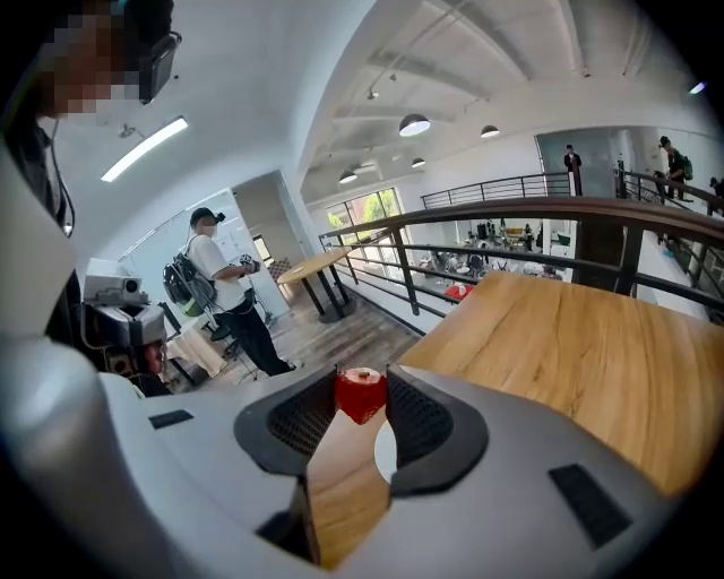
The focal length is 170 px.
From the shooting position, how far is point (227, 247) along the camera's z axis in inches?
80.46

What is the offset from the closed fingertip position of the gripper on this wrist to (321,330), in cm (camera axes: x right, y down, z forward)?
(-46.2, 39.6, 180.5)

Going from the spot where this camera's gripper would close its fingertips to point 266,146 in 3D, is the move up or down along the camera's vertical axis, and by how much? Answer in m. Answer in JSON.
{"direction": "up", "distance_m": 2.134}

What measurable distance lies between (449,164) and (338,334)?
19.334ft

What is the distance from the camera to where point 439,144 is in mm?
3877

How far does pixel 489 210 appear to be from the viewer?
1.803 feet

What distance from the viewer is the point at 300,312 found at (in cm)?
260.3

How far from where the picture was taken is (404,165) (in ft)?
15.656

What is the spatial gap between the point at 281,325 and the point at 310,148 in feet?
7.835

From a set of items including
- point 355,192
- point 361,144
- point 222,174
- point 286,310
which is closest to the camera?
point 222,174

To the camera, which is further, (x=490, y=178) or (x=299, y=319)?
(x=490, y=178)

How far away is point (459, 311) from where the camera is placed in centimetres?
43.6

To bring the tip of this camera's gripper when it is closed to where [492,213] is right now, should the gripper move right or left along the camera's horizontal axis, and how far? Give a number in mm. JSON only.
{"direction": "right", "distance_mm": 517}

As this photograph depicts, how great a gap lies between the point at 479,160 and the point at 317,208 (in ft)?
16.027

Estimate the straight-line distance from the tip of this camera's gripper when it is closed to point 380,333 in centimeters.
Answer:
149.9

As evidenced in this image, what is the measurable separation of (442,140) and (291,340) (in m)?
6.032

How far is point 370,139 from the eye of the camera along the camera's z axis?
3.608 m

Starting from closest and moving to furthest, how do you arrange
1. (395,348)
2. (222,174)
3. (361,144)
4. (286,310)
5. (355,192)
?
1. (395,348)
2. (222,174)
3. (286,310)
4. (361,144)
5. (355,192)

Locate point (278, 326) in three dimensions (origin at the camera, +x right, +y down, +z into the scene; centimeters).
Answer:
(-129.3, 53.4, 247.0)

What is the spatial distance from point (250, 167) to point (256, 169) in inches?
3.36

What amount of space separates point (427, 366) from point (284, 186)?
2876 mm

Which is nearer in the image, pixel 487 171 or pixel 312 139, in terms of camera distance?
pixel 312 139

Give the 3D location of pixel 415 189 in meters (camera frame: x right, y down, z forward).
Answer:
(1.992, -3.859, 5.785)

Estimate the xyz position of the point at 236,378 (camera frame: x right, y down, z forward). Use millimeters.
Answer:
(-1532, 1057, 1691)

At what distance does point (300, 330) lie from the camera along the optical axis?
6.854ft

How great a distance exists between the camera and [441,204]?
5361mm

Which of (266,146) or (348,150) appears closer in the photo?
(266,146)
